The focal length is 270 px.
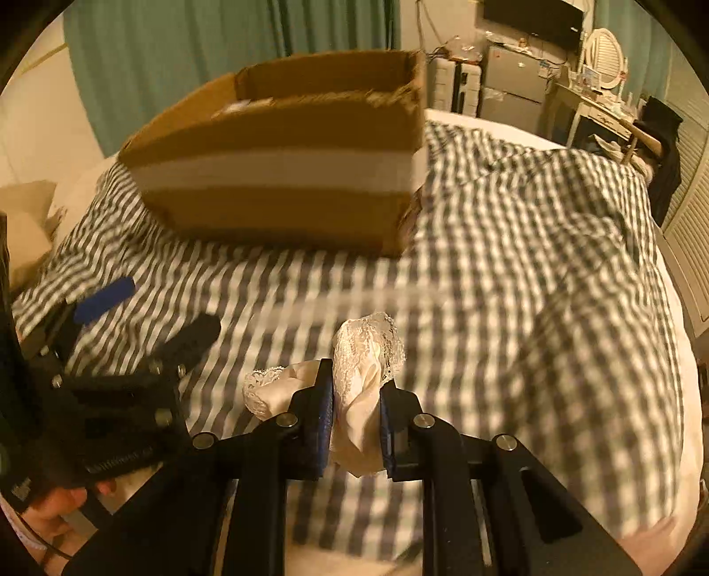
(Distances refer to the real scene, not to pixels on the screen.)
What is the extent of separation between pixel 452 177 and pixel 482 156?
0.254ft

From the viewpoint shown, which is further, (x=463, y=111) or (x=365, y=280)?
(x=463, y=111)

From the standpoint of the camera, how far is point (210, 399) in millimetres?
180

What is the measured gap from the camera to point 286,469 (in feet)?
0.207

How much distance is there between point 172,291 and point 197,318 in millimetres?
163

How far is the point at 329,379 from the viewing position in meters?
0.103

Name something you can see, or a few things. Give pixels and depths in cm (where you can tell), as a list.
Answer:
- white lacy cloth (368,354): 10.5 cm
- pillow (22,230)
- checked bedspread (531,288): 21.6 cm

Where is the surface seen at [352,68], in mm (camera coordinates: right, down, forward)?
(-3, -290, 255)

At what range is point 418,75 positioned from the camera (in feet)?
0.415

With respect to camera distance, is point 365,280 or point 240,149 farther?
point 365,280

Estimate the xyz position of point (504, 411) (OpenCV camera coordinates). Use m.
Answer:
(0.102, 0.078, 0.155)

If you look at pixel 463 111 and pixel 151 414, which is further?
pixel 463 111

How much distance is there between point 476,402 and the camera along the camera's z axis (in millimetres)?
168

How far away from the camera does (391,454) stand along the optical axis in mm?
68

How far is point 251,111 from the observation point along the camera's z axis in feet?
0.427

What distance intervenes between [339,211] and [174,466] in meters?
0.183

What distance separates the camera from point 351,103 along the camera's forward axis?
4.79 inches

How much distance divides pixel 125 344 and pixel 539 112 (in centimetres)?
203.2
